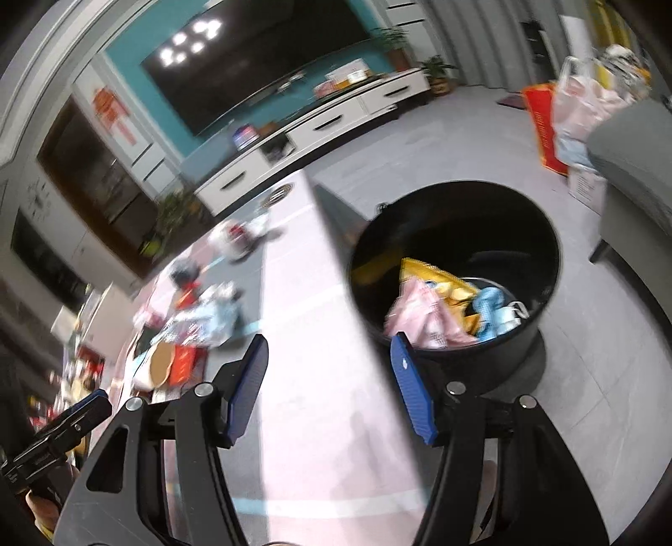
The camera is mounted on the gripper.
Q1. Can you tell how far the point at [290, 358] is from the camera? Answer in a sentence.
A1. The camera is separated from the point at [290, 358] by 24.6 cm.

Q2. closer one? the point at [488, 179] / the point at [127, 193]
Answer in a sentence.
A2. Between the point at [127, 193] and the point at [488, 179], the nearer to the camera turns out to be the point at [488, 179].

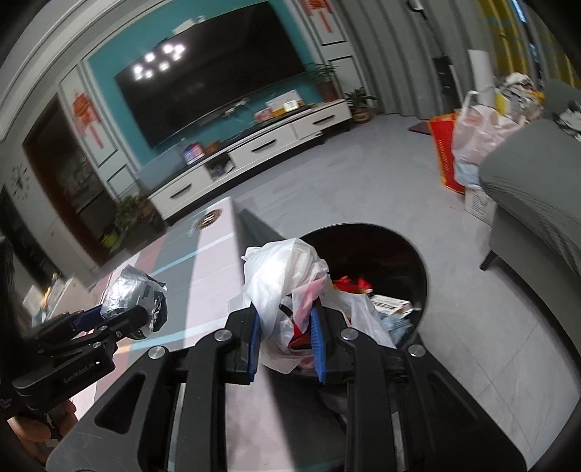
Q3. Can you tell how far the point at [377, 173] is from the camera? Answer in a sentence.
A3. The camera is separated from the point at [377, 173] by 123.6 cm.

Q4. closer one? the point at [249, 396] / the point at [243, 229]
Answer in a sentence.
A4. Between the point at [243, 229] and the point at [249, 396], the nearer to the camera turns out to be the point at [249, 396].

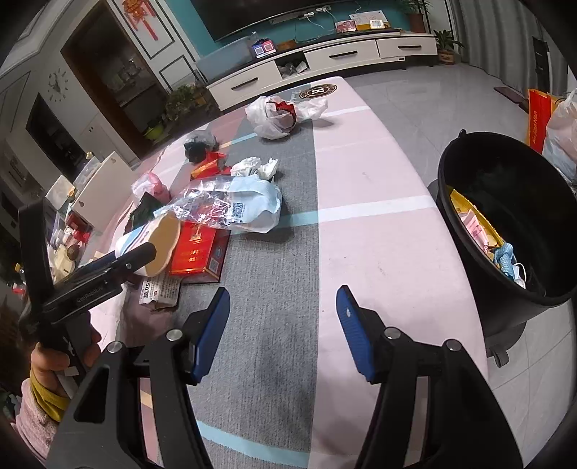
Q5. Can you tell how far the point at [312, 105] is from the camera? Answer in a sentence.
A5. The camera is separated from the point at [312, 105] by 27.7 cm.

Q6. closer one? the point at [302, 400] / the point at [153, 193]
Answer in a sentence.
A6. Between the point at [153, 193] and the point at [302, 400], the nearer to the camera turns out to be the point at [302, 400].

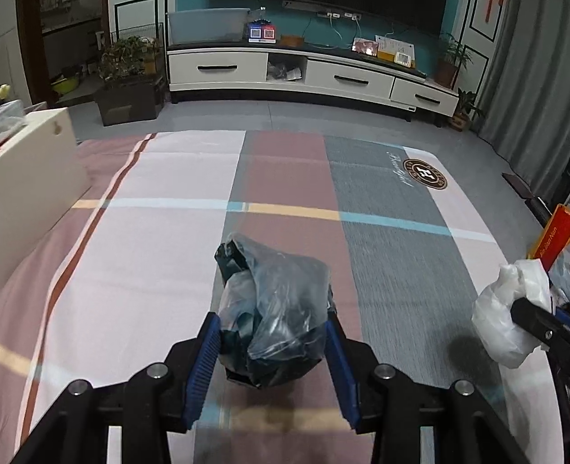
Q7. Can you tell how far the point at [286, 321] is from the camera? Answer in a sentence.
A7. The camera is separated from the point at [286, 321] by 9.5 cm.

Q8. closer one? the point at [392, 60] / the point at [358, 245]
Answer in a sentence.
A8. Between the point at [358, 245] and the point at [392, 60], the nearer to the camera turns out to be the point at [358, 245].

